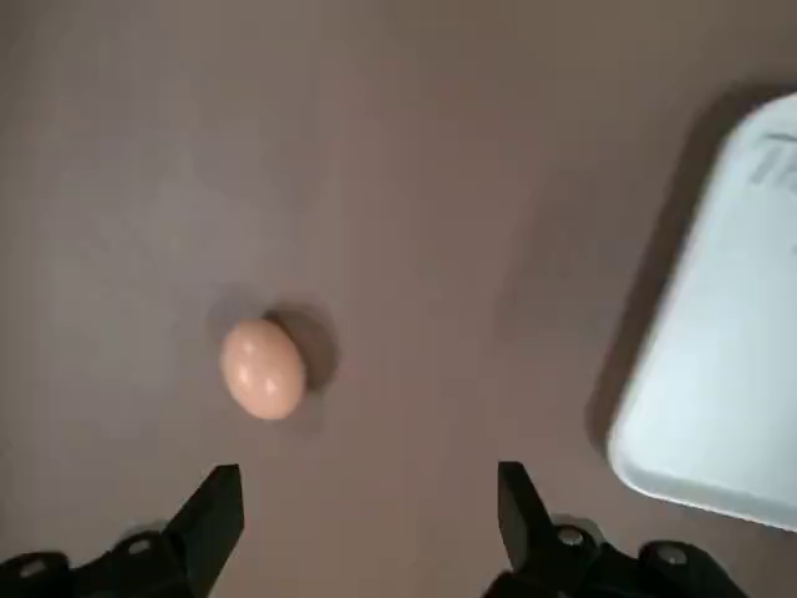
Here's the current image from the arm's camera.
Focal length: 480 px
required jaw opening for the light-brown egg at (x=262, y=360): 5cm
